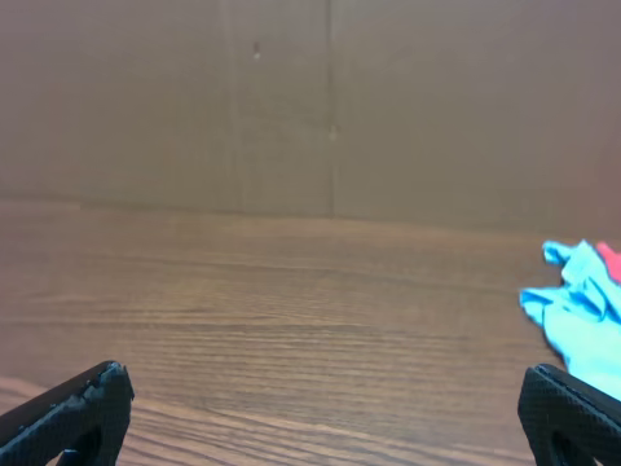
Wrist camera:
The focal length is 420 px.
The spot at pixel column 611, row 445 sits 2.6 inches from the camera.
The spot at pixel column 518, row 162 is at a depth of 21.7 inches.
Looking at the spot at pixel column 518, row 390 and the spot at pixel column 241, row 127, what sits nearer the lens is the spot at pixel column 518, row 390.
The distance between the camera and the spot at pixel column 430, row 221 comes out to 24.1 inches.
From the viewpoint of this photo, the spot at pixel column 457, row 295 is 17.6 inches away.
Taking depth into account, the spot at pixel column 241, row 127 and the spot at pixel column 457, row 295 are 15.0 inches apart.
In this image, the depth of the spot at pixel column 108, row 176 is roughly 27.8 inches.
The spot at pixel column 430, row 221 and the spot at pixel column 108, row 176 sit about 20.8 inches from each other.
